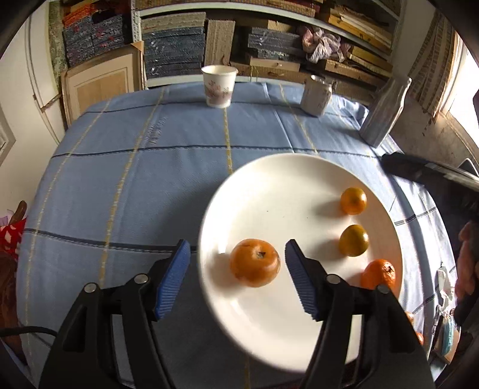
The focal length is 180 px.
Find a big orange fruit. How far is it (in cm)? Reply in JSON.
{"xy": [255, 262], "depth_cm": 14.0}
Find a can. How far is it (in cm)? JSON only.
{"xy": [316, 96], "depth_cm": 34.1}
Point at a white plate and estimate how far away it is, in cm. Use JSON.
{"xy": [269, 185], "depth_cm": 22.3}
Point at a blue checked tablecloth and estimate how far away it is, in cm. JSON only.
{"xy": [149, 179], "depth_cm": 23.4}
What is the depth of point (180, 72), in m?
0.963
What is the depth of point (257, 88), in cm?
42.1
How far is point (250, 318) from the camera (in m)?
0.137
